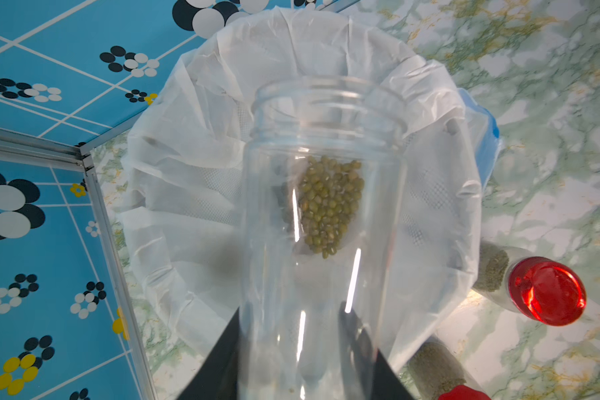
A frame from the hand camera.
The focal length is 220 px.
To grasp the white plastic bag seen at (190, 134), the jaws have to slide left.
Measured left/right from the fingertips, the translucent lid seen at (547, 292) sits 10.7 in right.
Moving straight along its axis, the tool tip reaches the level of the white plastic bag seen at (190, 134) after 5.1 in.
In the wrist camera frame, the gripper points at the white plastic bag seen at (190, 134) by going up.
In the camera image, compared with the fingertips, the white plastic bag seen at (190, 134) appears higher.
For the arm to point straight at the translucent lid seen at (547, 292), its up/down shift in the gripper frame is 4.4 in down.
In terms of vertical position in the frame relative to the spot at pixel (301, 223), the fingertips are further down.
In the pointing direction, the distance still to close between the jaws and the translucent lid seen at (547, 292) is 4.0 in.
